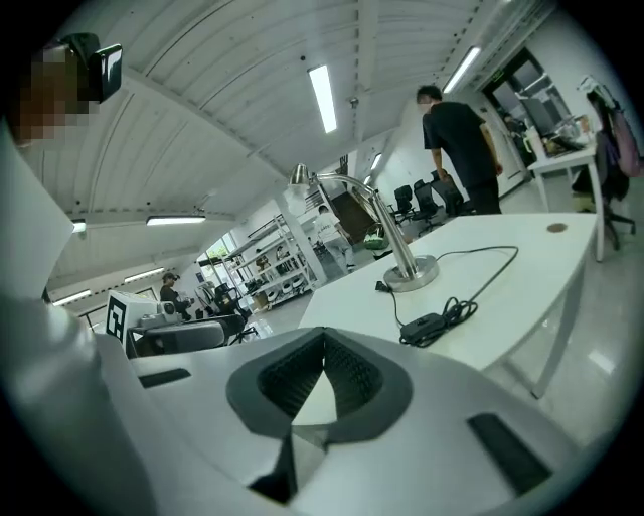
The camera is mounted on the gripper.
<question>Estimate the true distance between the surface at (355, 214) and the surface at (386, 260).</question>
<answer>15.8 feet</answer>
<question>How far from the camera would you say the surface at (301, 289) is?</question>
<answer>11.6 feet</answer>
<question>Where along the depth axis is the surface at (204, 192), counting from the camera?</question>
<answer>7.9 feet</answer>
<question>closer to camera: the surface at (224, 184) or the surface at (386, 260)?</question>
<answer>The surface at (386, 260)</answer>
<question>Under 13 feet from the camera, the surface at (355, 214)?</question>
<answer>No</answer>
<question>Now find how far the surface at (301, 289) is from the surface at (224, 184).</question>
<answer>9.2 feet</answer>
